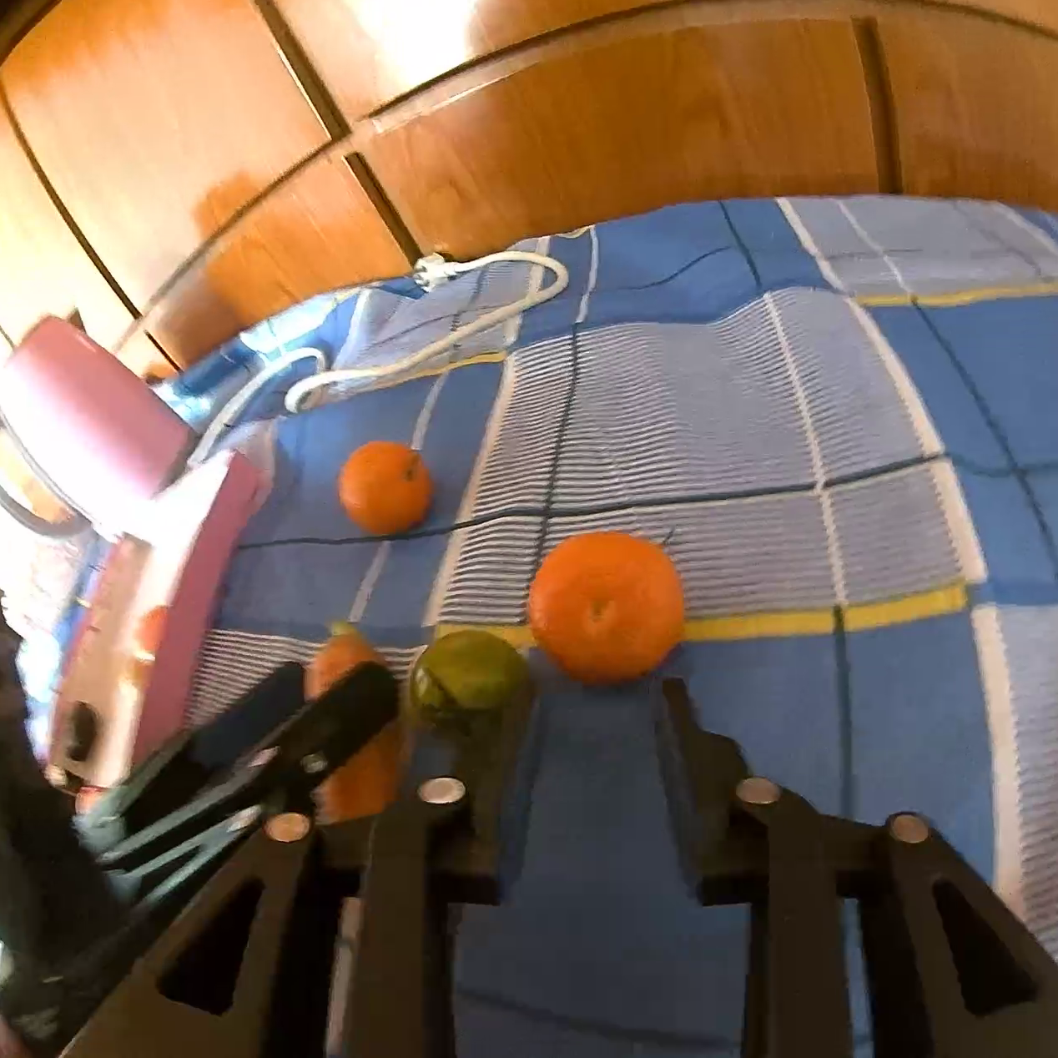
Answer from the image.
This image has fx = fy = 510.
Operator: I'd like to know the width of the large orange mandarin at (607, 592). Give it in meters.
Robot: 0.038 m
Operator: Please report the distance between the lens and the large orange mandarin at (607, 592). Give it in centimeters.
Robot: 11.9 cm
